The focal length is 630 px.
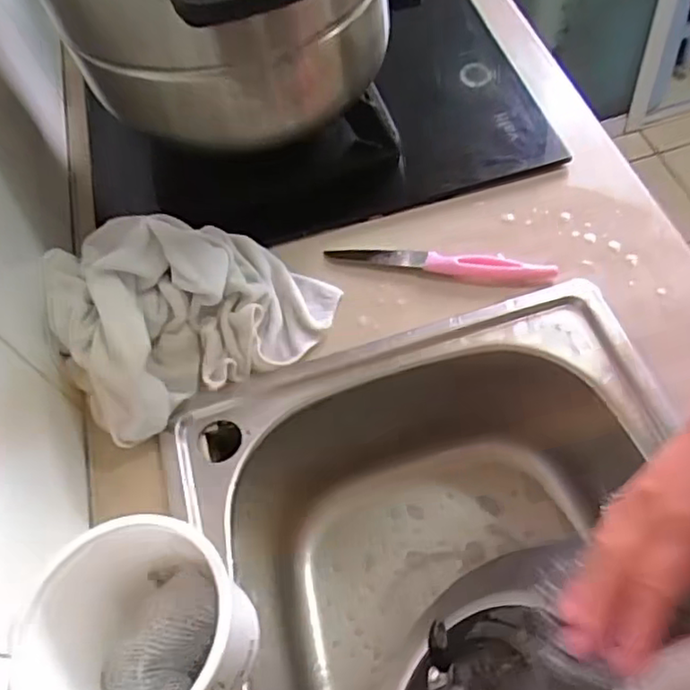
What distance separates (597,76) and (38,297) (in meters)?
1.61

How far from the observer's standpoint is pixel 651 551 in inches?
12.68

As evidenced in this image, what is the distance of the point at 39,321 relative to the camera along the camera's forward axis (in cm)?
47.6

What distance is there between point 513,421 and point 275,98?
13.19 inches

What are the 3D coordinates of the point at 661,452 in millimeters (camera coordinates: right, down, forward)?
(197, 67, 369)

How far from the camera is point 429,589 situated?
0.55 metres

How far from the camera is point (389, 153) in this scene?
24.17 inches

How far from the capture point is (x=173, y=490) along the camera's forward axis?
1.601ft

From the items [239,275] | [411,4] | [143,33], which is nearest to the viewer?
[143,33]

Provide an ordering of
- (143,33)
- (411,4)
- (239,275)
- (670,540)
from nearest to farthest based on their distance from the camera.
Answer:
(670,540), (143,33), (239,275), (411,4)

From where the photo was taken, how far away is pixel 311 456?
536mm

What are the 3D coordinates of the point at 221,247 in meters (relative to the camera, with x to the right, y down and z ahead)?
(-0.095, -0.075, 0.515)

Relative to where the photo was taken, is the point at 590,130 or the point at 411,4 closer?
the point at 590,130

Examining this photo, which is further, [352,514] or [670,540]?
[352,514]

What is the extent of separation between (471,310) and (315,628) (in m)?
0.31

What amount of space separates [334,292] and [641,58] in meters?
1.55

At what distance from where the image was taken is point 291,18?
0.47 m

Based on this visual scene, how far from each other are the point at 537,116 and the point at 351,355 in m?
0.32

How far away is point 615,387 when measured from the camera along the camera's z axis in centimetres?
46.2

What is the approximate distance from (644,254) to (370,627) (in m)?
0.40

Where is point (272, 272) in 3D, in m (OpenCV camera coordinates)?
(-0.059, -0.060, 0.548)

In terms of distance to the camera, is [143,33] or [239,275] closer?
[143,33]

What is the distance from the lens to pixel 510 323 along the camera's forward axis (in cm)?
49.7
